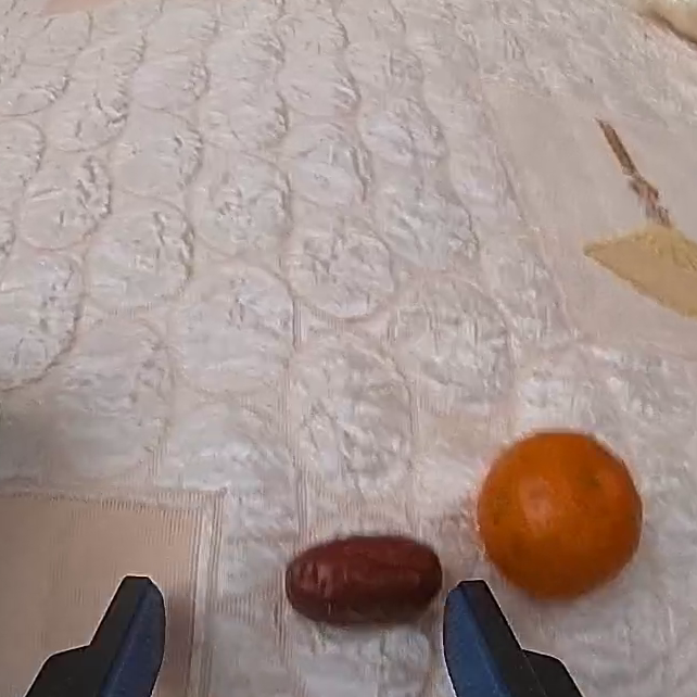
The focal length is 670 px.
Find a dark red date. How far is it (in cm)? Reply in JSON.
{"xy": [349, 579], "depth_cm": 11.5}
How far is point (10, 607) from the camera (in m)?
0.124
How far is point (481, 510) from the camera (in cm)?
12.6
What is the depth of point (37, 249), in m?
0.174
